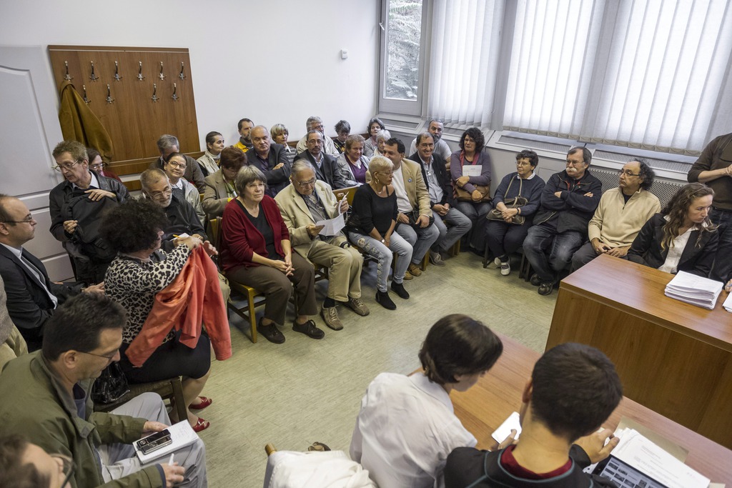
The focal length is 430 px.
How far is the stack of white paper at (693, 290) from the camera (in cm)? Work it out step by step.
Edge pixels: (667, 283), (718, 298)
True size ≈ 28.2 cm
Apparent size = sqrt((718 - 667)^2 + (298 - 283)^2) = 53 px
Distance = focal length * true size / apparent size = 430 * 28.2 / 53 = 228.8 cm
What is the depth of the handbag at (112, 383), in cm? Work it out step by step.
Edge pixels: (112, 362), (112, 403)
True size ≈ 18.0 cm
Apparent size = 403 - 362 = 41 px
Distance = focal length * true size / apparent size = 430 * 18.0 / 41 = 188.8 cm
